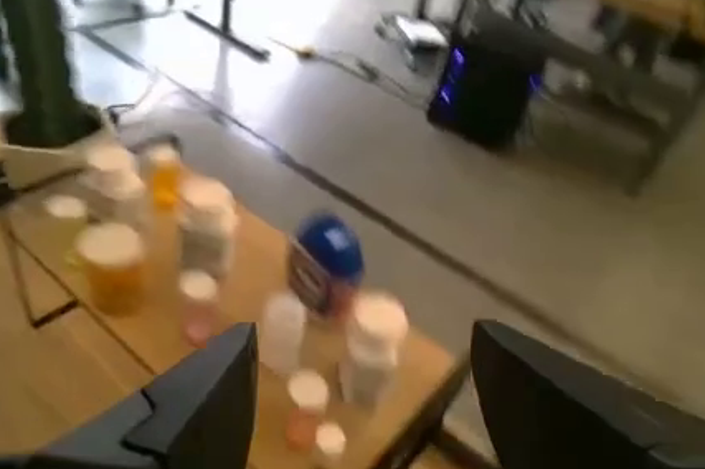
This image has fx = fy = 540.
Sliding the white cap at column 306, row 383 away from the yellow cup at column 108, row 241? Push it left or right, as the camera sees it?
right
In a left-right mirrored copy of the photo, which side of the white cap at column 306, row 383 is the yellow cup on, left or right?
right
